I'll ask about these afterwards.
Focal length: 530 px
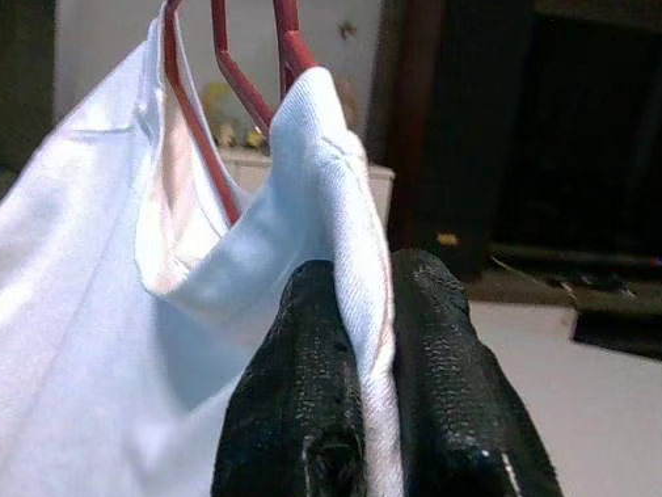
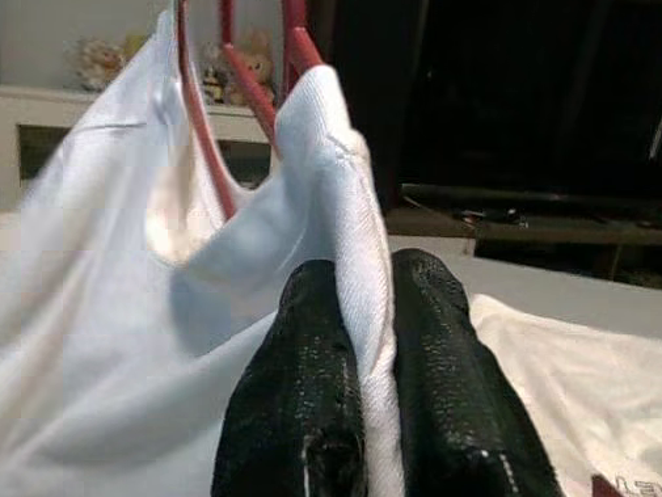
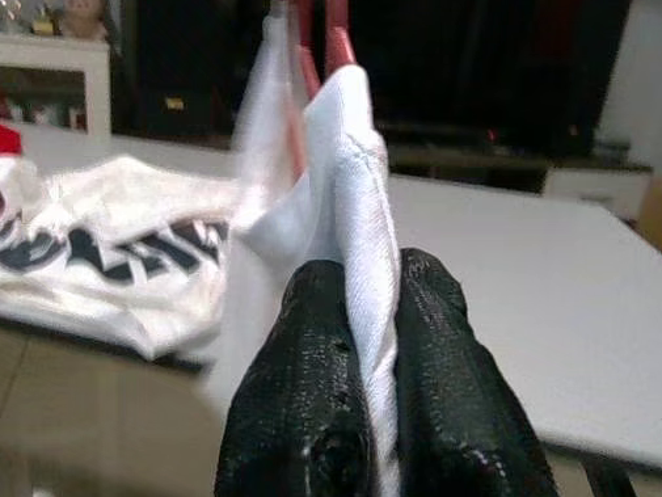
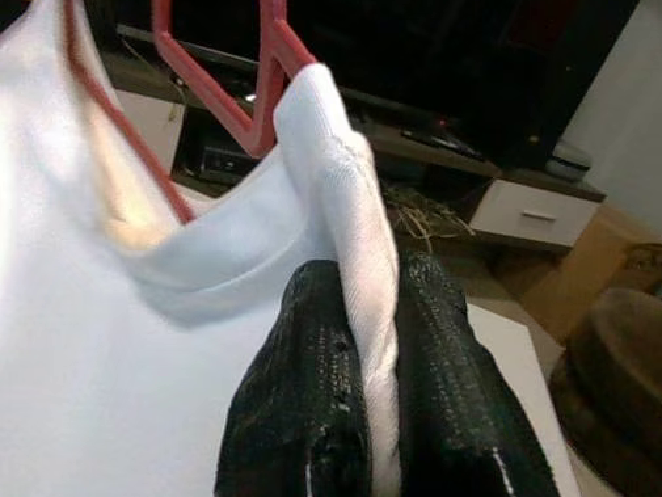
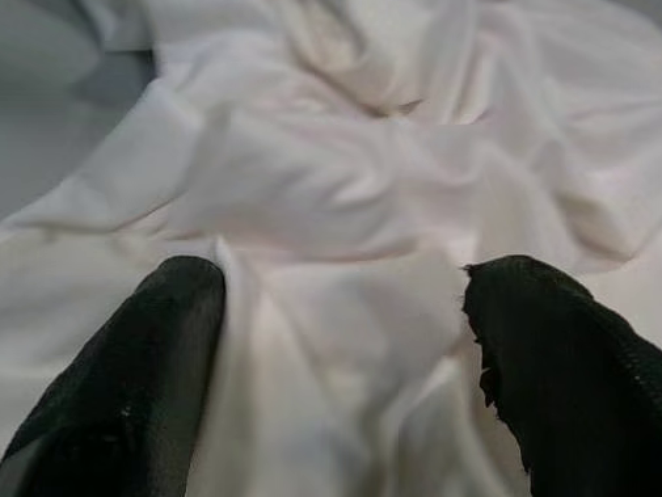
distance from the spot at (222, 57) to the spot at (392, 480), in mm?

115 mm.

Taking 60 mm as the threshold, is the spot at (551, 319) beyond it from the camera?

Yes.

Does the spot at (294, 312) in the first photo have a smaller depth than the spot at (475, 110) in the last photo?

Yes.

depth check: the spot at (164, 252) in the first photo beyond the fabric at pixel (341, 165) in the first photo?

Yes.

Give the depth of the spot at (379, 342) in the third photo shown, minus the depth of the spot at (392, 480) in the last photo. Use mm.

-34 mm.

